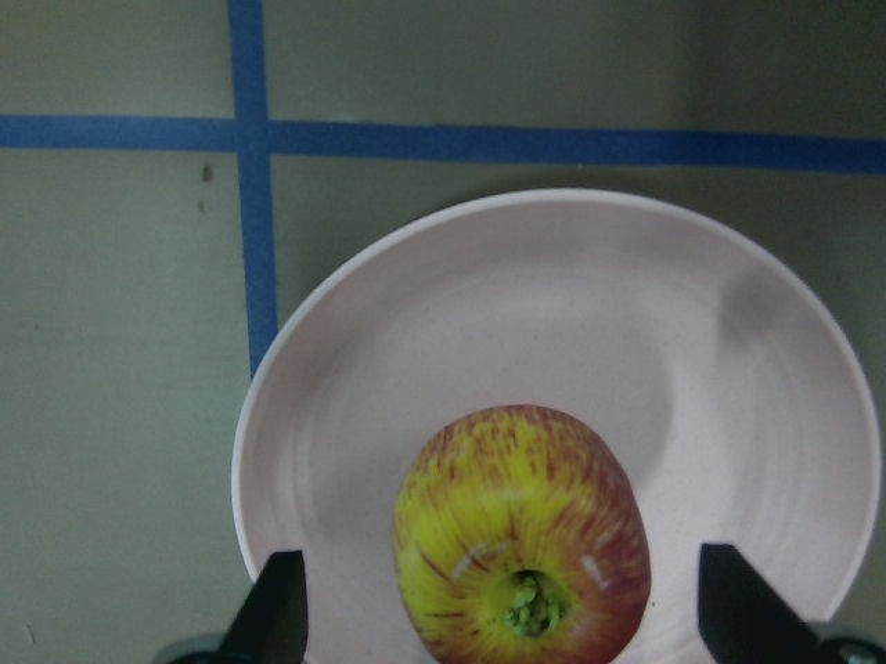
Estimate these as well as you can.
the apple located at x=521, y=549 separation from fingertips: 0.013 meters.
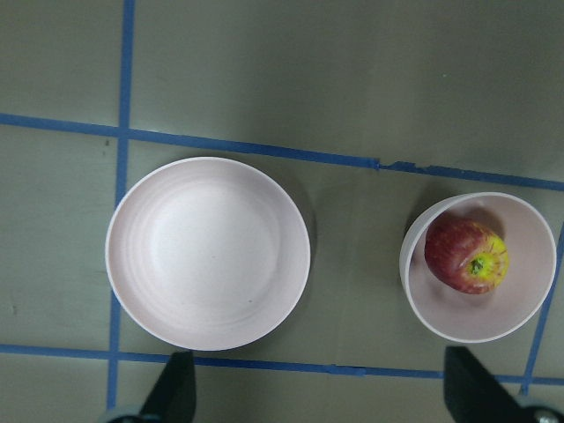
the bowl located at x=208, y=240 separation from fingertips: 0.281 meters.
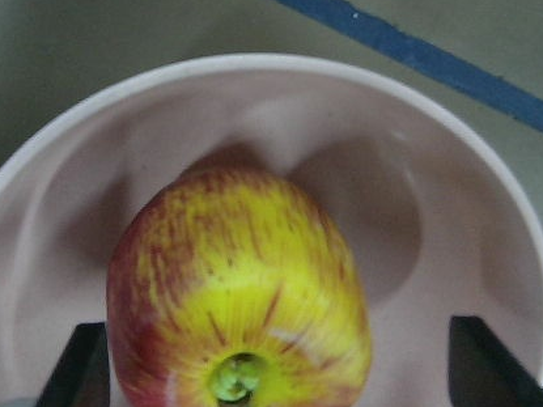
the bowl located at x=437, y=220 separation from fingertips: 0.063 meters.
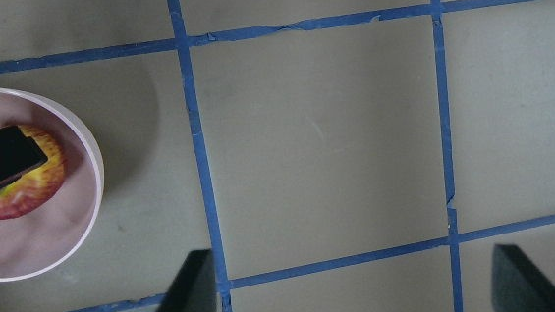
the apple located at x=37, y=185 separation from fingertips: 0.298 meters.
